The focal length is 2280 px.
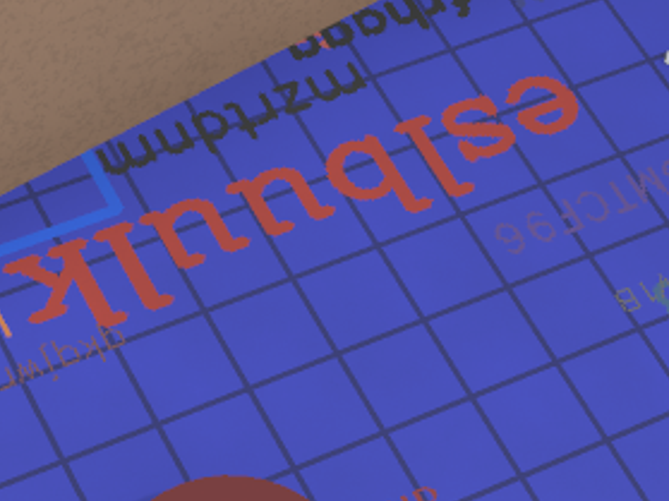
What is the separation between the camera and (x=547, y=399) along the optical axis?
0.638 meters

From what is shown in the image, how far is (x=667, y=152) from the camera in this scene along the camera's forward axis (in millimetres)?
693

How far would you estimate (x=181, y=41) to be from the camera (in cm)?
65.9

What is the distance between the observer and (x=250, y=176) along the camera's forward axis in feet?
2.202

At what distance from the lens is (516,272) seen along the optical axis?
66.2 centimetres
